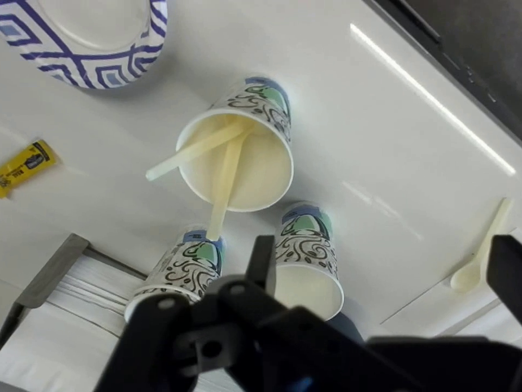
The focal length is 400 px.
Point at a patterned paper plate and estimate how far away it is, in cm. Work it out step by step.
Position in the image: (111, 71)
Edges: (8, 45), (163, 45)
Apparent size = 163 − 8 = 155 px
Physical size ≈ 13.0 cm
Depth = focal length × physical size ÷ apparent size = 400 × 13.0 ÷ 155 = 33.5 cm
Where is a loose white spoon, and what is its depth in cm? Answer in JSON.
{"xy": [478, 261], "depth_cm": 47.5}
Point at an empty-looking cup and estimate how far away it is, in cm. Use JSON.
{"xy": [309, 291], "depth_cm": 37.9}
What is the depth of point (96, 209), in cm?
47.7
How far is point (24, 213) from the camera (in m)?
0.487
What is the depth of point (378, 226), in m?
0.466
